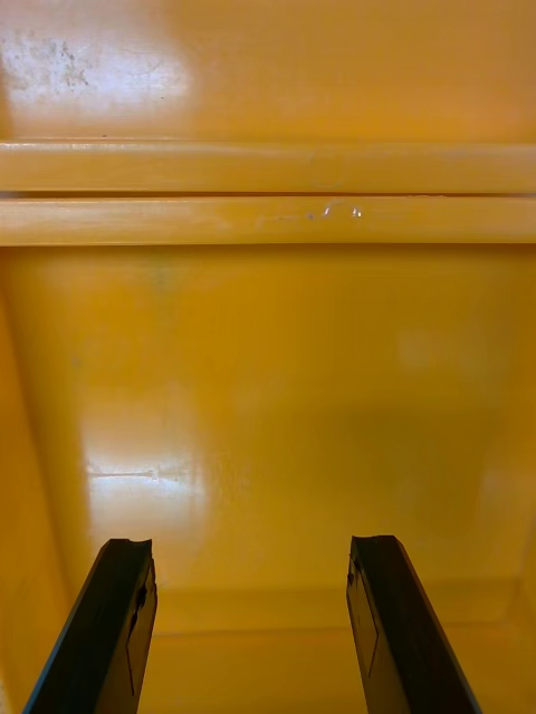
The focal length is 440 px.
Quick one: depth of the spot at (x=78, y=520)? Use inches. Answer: The depth is 10.4 inches.
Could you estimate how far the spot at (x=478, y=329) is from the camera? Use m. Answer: The spot at (x=478, y=329) sits about 0.227 metres away.
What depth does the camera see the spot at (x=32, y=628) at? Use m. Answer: It's about 0.241 metres away.
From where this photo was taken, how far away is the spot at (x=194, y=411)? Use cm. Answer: The spot at (x=194, y=411) sits about 23.8 centimetres away.
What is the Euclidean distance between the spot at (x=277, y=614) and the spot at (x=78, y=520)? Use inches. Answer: About 5.8 inches, straight-line.
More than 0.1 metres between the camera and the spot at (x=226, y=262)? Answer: Yep.
